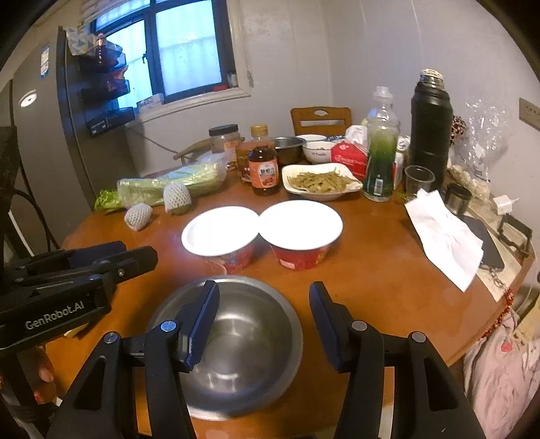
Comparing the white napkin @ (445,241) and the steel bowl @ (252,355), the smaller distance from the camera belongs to the steel bowl.
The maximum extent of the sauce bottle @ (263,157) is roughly 11 cm.
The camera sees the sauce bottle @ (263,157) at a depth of 40 cm.
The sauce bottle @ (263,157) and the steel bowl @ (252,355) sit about 35 cm from each other.
